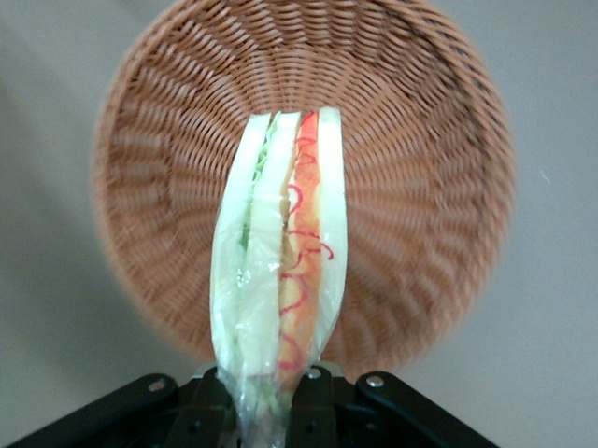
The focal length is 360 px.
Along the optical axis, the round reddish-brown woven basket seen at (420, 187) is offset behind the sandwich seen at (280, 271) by 5 inches.
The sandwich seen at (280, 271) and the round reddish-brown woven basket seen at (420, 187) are 7 inches apart.
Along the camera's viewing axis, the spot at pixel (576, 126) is 11 inches out.
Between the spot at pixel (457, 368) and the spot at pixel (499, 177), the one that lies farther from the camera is the spot at pixel (457, 368).
